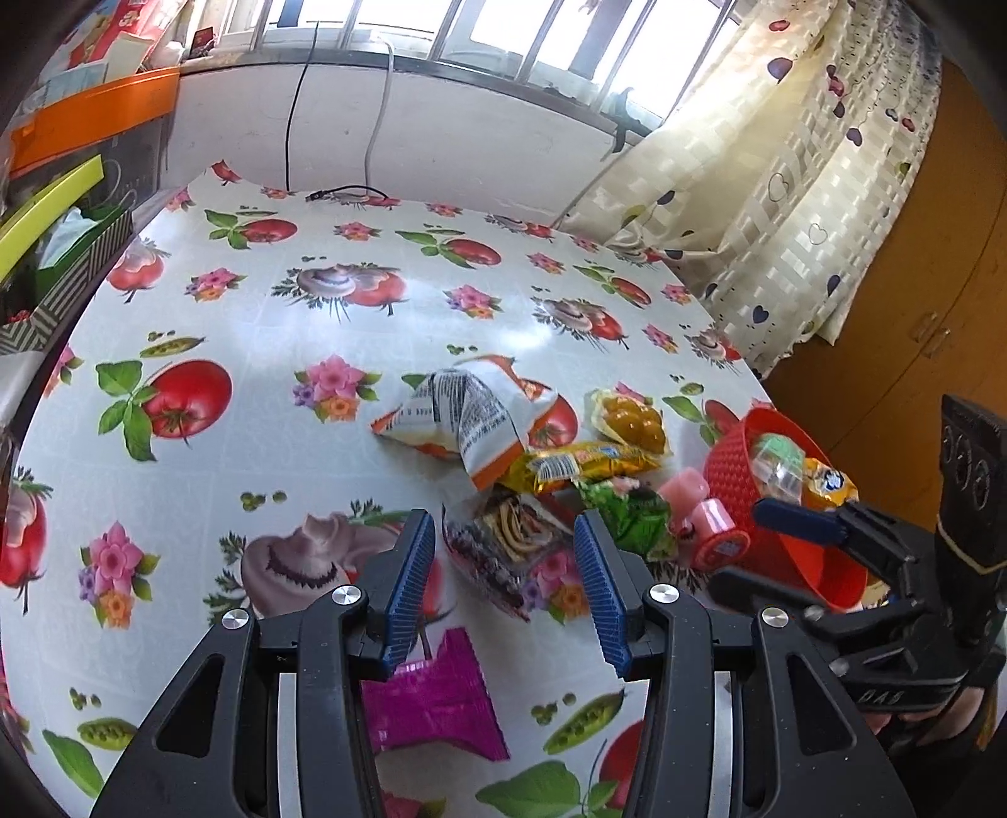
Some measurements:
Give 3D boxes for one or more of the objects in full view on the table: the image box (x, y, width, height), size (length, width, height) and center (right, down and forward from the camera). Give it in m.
white orange snack bag: [371, 356, 187, 134], [0.077, 0.065, 0.061], [-0.021, 0.006, 0.212] m

